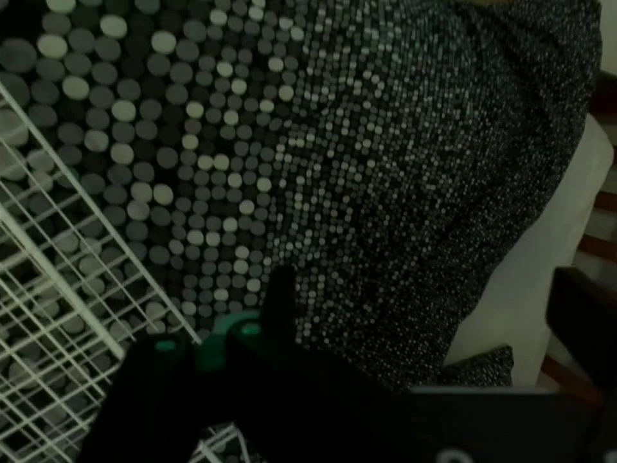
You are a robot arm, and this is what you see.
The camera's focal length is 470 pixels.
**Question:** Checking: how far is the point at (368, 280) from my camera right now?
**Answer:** around 31.5 inches

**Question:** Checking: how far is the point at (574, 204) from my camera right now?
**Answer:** around 35.7 inches

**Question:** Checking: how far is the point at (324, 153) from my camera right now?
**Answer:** around 29.3 inches

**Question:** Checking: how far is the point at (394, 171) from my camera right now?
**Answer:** around 30.2 inches

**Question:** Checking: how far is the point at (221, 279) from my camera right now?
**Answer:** around 29.2 inches

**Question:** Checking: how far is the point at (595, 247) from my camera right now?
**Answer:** around 38.2 inches

